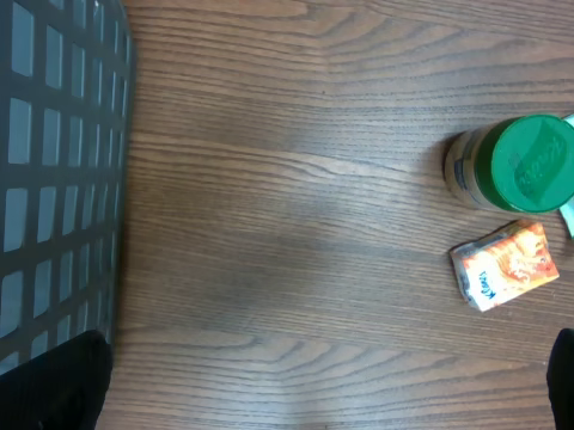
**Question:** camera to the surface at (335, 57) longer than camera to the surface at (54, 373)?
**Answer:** Yes

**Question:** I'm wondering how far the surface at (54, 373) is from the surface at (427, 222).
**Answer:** Approx. 0.304m

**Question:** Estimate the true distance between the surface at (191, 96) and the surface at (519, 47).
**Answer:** Approx. 0.281m

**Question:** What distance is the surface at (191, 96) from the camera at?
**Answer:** Approx. 0.326m

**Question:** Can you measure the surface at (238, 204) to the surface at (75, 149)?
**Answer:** Approx. 0.137m

